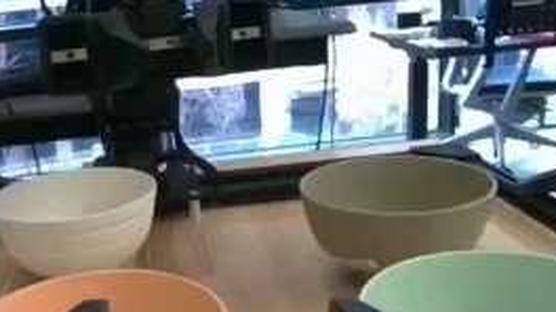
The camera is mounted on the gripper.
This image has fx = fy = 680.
Q: How long would a straight line from the point at (485, 66) to the point at (222, 279) be? Give it in centimeters. No need to be exact.
A: 314 centimetres
Q: How long would a straight line from the point at (474, 178) to the point at (344, 106) be? Give it in centimeters. No need to be exact.
A: 313 centimetres
Q: How long would a straight line from the point at (378, 70) to the point at (434, 161) be? Give it in centimeters. No need to be exact.
A: 310 centimetres
Q: The point at (234, 218): less than 33 centimetres from camera?
A: Nope
Q: How far back is the point at (344, 106) relative to the point at (474, 178), as seen by the camera? Give it in centimeters. No need to be exact.
A: 311 centimetres
Q: From the camera's viewpoint, is the point at (485, 66) closer in than the point at (434, 161)?
A: Nope
Q: Camera-to-point at (378, 70) range? Give it in centimeters. No need to be exact.
A: 368 centimetres
Q: The point at (222, 279) — depth? Give it in centimeters. No need to be exact.
A: 58 centimetres
